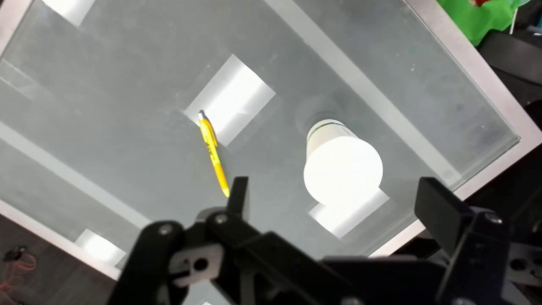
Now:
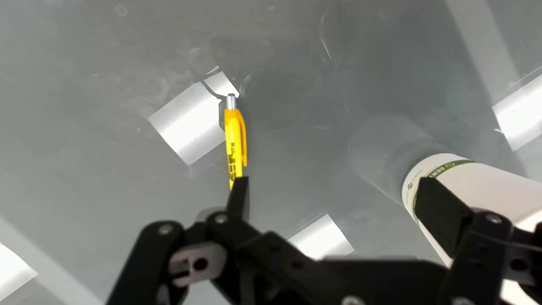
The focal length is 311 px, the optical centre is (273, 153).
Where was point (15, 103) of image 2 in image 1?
[101, 134]
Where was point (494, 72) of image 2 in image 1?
[339, 67]
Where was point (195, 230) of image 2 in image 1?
on the gripper
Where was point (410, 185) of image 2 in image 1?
[307, 139]
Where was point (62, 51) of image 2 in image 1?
[116, 105]
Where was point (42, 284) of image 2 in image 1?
[132, 222]
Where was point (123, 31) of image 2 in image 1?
[141, 90]
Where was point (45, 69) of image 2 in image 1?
[111, 115]
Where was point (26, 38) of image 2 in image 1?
[99, 102]
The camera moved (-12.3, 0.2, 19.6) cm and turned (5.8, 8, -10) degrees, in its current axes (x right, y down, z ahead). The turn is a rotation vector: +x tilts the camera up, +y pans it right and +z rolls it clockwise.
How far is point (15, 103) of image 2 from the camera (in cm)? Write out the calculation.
In image 1: (101, 134)
Lens distortion: small
With the camera's turn undone = (101, 134) rotated by (-5.8, -8, 10) degrees = (45, 129)
Disparity in x = 45 - 15 = 30 px
Pixels from centre = 45 - 273 = -228 px
Depth = (focal length * move right - pixels from centre * move ahead) / disparity = (311 * (-12.3) - (-228) * 19.6) / 30 = (-3825.3 - (-4468.8)) / 30 = 643.5 / 30 = 21.4 cm
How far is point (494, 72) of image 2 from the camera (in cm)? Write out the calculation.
In image 1: (339, 67)
Lens distortion: small
With the camera's turn undone = (339, 67) rotated by (-5.8, -8, 10) degrees = (305, 110)
Disparity in x = 305 - 494 = -189 px
Pixels from centre = 305 - 273 = 32 px
Depth = (focal length * move right - pixels from centre * move ahead) / disparity = (311 * (-12.3) - 32 * 19.6) / (-189) = (-3825.3 - 627.2) / (-189) = -4452.5 / (-189) = 23.6 cm
